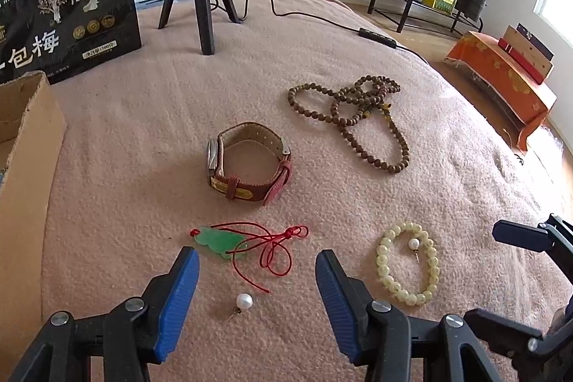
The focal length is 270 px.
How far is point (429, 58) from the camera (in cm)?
118.2
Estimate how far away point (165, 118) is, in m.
0.21
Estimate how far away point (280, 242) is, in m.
0.16
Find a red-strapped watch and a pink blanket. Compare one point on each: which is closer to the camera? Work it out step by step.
Red-strapped watch: pixel (230, 186), depth ~ 16.0 cm
Pink blanket: pixel (265, 381), depth ~ 11.0 cm
Comparison: 11.0 < 16.0
Answer: pink blanket
